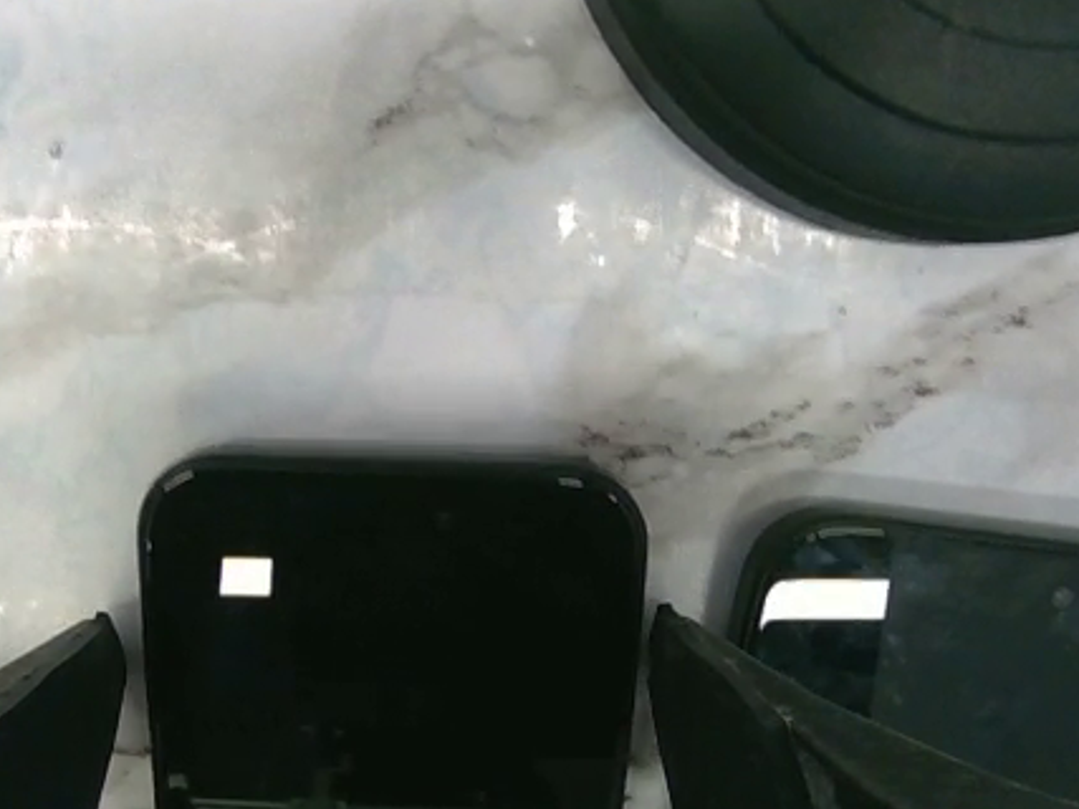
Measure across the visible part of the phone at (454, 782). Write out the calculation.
Real size ≈ 7.2 cm
Opposite edges: (155, 782), (625, 782)
Size in pixels = 625 − 155 = 470 px
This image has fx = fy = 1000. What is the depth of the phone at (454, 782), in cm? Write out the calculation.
Distance from the camera = focal length × real size ÷ size in pixels = 1000 × 7.2 ÷ 470 = 15.3 cm
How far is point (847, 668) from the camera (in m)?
0.144
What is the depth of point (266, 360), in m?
0.142
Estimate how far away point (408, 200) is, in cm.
13.6
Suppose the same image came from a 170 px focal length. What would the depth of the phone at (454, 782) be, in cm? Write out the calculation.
Distance from the camera = focal length × real size ÷ size in pixels = 170 × 7.2 ÷ 470 = 2.6 cm
